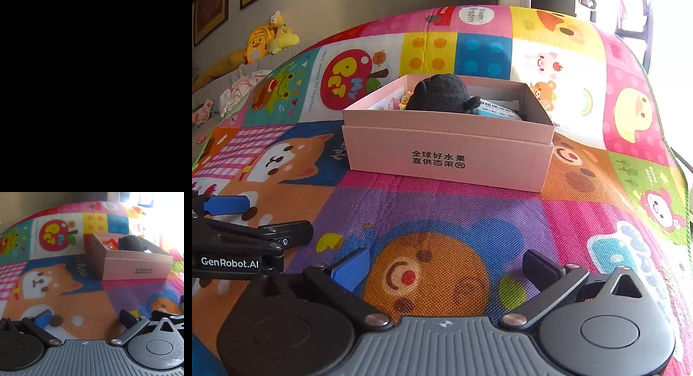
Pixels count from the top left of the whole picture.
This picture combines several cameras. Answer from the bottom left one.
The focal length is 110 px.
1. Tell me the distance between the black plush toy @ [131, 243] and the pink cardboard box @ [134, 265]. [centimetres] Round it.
5
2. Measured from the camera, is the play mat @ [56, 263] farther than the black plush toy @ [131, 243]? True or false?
True.
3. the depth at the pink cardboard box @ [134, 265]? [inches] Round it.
8
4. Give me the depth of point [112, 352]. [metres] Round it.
0.05
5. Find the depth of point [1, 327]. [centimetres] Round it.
6
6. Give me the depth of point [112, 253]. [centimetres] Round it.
19
